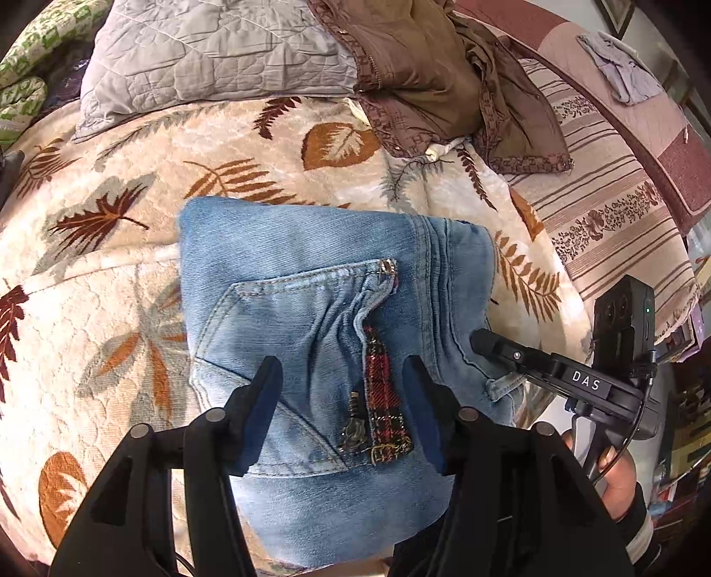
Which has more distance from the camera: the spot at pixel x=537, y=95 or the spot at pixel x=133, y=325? The spot at pixel x=537, y=95.
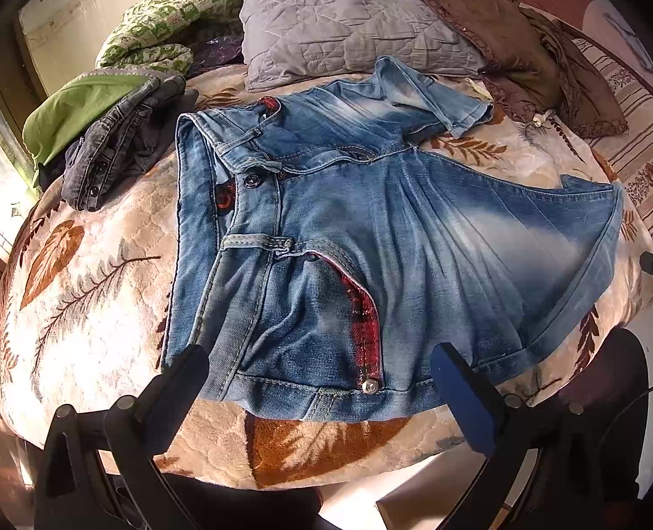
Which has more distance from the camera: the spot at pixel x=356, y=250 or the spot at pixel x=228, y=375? The spot at pixel x=356, y=250.
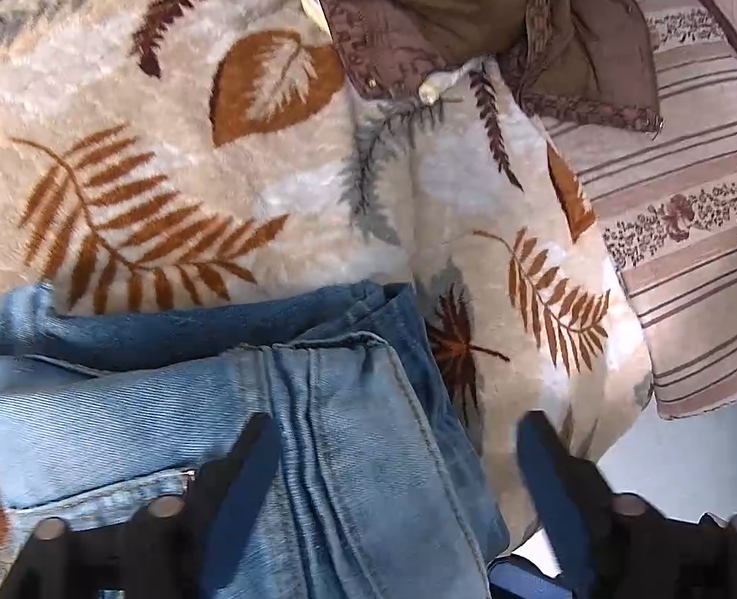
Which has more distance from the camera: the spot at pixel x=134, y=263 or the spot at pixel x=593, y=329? The spot at pixel x=593, y=329.
